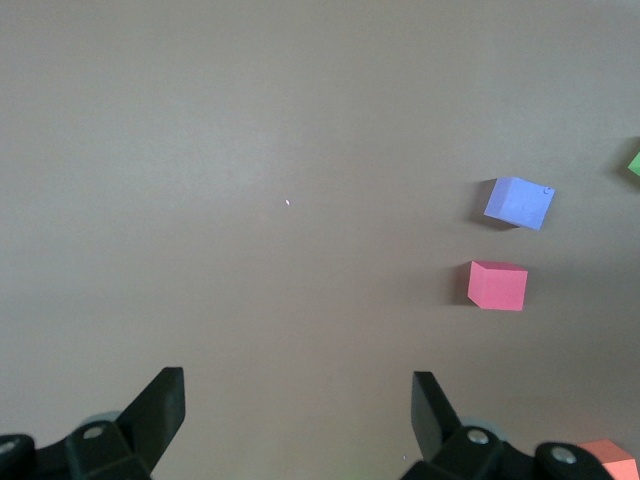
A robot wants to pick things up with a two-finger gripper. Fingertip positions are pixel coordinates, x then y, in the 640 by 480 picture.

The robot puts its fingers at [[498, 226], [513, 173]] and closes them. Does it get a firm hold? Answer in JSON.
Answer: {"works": true}

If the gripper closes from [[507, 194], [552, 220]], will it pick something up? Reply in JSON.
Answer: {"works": false, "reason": "finger_hits_object"}

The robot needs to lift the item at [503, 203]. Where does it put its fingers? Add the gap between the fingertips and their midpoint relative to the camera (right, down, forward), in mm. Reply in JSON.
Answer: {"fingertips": [[498, 227], [525, 176]], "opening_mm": 83, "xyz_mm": [278, -62, 568]}

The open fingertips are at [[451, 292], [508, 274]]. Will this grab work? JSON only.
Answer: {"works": false, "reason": "finger_hits_object"}

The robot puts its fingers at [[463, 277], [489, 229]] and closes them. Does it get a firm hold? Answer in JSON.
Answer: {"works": false, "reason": "slips"}

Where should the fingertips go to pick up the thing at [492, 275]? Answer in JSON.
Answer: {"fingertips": [[487, 311], [511, 257]]}

